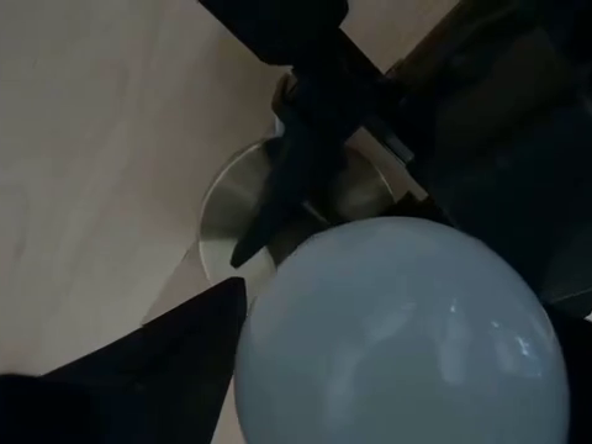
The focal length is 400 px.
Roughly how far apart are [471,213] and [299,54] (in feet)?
0.229

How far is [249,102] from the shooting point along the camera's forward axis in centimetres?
20.4

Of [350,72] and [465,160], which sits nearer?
[465,160]

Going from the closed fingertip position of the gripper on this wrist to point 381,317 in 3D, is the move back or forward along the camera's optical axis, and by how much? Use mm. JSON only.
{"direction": "back", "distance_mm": 41}

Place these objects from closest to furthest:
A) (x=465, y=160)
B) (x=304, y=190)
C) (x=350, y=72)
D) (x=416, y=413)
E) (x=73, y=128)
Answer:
(x=416, y=413) → (x=465, y=160) → (x=350, y=72) → (x=304, y=190) → (x=73, y=128)

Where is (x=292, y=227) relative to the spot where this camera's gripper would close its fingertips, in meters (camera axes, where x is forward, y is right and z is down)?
(0.096, -0.018, -0.016)

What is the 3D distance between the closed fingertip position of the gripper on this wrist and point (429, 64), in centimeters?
7.7

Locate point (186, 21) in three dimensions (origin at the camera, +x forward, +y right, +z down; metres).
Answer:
(0.192, -0.052, -0.095)

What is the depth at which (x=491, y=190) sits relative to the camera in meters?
0.087

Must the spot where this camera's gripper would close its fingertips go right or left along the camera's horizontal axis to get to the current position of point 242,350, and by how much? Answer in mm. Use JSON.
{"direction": "left", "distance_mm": 27}

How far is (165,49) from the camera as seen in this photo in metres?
0.192

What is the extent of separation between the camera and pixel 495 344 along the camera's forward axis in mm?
65

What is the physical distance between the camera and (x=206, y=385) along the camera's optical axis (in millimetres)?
84

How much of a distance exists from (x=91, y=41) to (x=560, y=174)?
0.196 metres

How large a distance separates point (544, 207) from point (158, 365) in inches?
3.32

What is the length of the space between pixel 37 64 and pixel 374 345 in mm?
197

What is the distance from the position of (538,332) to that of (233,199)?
16.1 centimetres

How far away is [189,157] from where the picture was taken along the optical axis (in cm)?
20.4

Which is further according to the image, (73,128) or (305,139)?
(73,128)

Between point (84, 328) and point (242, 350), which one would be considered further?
point (84, 328)

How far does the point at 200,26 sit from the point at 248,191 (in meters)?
0.082

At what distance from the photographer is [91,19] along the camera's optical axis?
0.603 ft

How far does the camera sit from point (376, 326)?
0.068 meters

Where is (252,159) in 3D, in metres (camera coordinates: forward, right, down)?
(0.205, -0.022, -0.032)

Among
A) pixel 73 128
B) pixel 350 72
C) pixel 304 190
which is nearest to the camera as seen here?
pixel 350 72

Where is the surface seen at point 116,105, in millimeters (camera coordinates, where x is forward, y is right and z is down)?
(194, -85, -55)

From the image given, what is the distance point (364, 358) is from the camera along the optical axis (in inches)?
2.65
